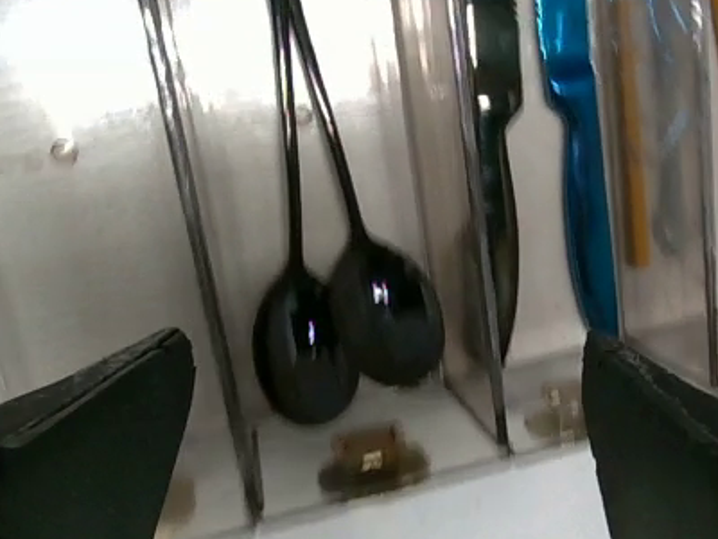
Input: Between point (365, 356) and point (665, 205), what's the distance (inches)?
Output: Approx. 5.4 in.
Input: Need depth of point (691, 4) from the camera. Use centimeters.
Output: Approx. 26.5 cm.
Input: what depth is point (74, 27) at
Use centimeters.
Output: Approx. 22.8 cm.
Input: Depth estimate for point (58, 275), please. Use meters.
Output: Approx. 0.243 m.
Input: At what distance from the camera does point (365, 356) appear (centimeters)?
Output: Approx. 25.0 cm.
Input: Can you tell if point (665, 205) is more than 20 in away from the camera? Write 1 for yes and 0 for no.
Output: 0
